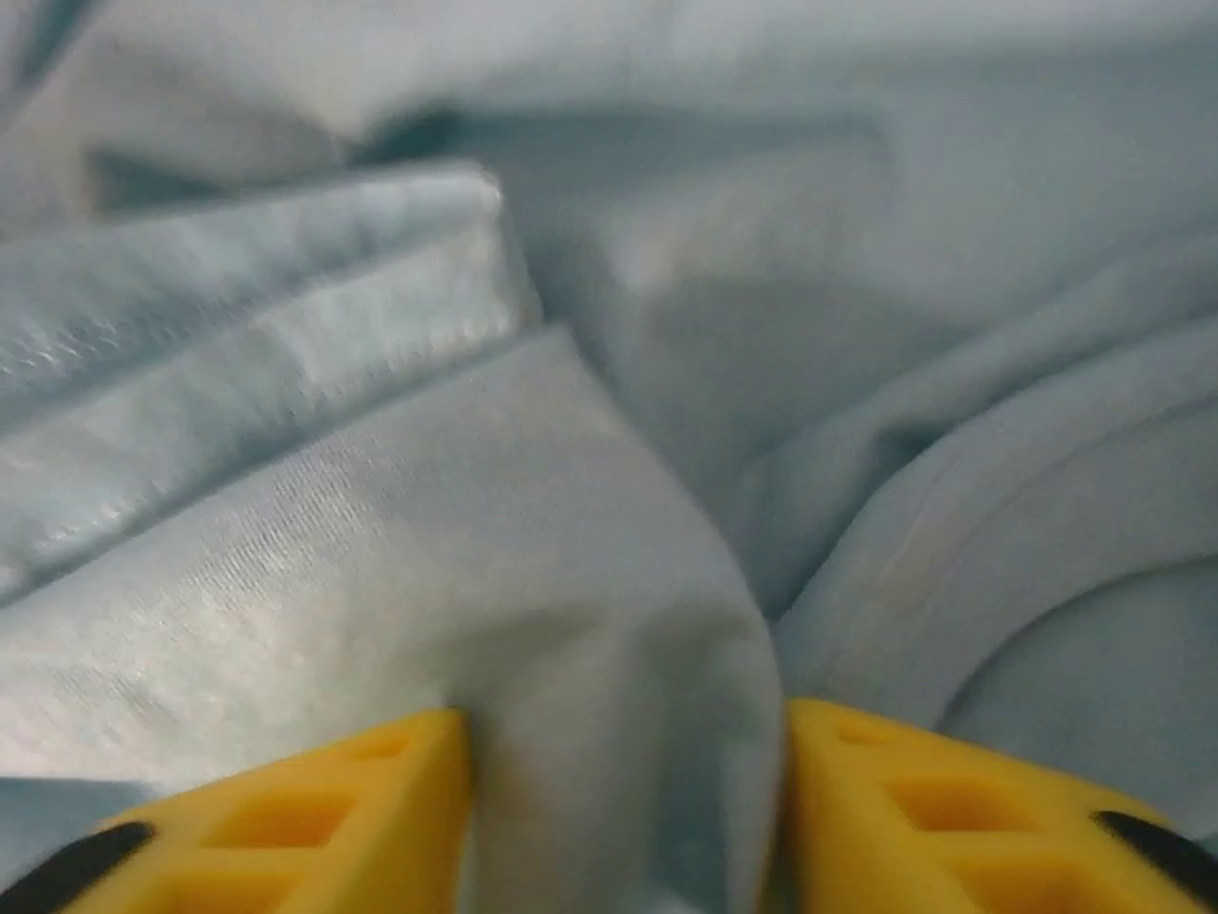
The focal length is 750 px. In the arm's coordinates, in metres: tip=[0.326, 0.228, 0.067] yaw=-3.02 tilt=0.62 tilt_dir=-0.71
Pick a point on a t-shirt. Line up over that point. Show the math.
T-shirt: pixel (609, 629)
Where the gripper would land: (619, 739)
Gap right in the picture ≈ 0.003 m
Gap up in the picture ≈ 0.016 m
Picture right, in the arm's axes = (cos(yaw), sin(yaw)) = (cos(-3.02), sin(-3.02)) = (-0.993, -0.121)
Picture up, in the arm's axes = (-sin(yaw), cos(yaw)) = (0.121, -0.993)
Move = gap right · picture right + gap up · picture up = 0.003 · (-0.993, -0.121) + 0.016 · (0.121, -0.993) = (-0.001, -0.016) m
Goal = tip + move = (0.326, 0.228) + (-0.001, -0.016) = (0.325, 0.212) m
Length of the move = √((-0.001)² + (-0.016)²) = 0.016 m
Lined up to begin with (within 0.02 m)? 0.016 < 0.02, so yes
